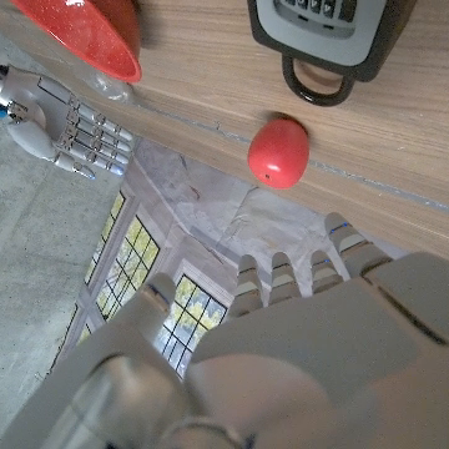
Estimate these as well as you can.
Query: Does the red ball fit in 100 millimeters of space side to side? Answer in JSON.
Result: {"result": true}
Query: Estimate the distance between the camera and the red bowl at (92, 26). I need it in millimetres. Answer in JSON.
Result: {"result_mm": 322}
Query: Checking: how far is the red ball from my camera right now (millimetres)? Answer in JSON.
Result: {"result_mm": 331}
